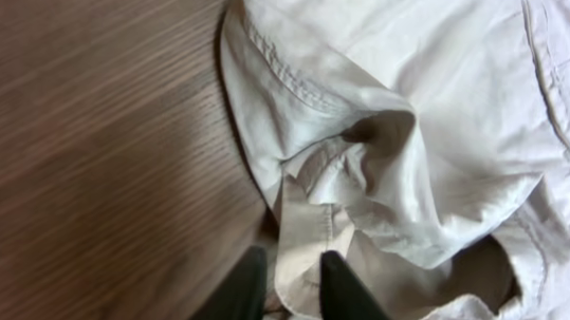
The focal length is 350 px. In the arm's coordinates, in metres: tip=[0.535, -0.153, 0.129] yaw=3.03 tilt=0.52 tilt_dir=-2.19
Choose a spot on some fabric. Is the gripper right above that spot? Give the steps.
Fabric: pixel (422, 66)
Where the gripper would land: (239, 190)
Offset right in the image ~ 0.122 m
Offset up in the image ~ 0.085 m
Image right, in the arm's axes = (cos(yaw), sin(yaw)) = (cos(3.03), sin(3.03)) = (-0.994, 0.111)
Image up, in the arm's axes = (-sin(yaw), cos(yaw)) = (-0.111, -0.994)
Move = offset right * image right + offset up * image up = 0.122 * (-0.994, 0.111) + 0.085 * (-0.111, -0.994) = (-0.131, -0.071) m
New position = tip + move = (0.535, -0.153) + (-0.131, -0.071) = (0.404, -0.224) m
Length of the move = sqrt((-0.131)**2 + (-0.071)**2) = 0.149 m
Lined up (within 0.02 m)? 0.149 >= 0.02, so no
